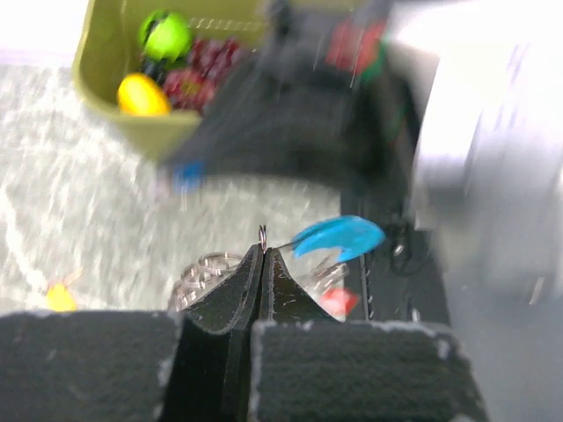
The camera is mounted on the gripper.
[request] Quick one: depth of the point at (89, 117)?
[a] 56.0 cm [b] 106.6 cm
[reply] a
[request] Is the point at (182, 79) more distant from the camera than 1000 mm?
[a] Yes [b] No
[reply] b
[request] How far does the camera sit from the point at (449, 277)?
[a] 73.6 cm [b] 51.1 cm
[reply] b
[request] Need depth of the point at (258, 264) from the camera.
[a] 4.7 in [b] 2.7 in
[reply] a
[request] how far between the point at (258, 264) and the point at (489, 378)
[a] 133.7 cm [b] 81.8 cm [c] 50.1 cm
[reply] c
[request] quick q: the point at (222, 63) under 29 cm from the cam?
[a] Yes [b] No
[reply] b
